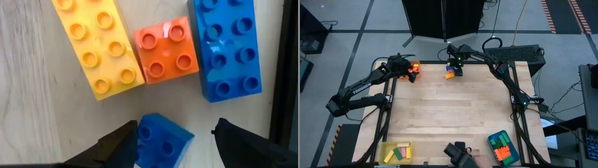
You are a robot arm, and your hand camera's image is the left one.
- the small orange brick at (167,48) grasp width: 1.2 inches
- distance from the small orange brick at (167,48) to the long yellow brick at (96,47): 1.5 inches
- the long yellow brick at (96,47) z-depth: 3.8 inches
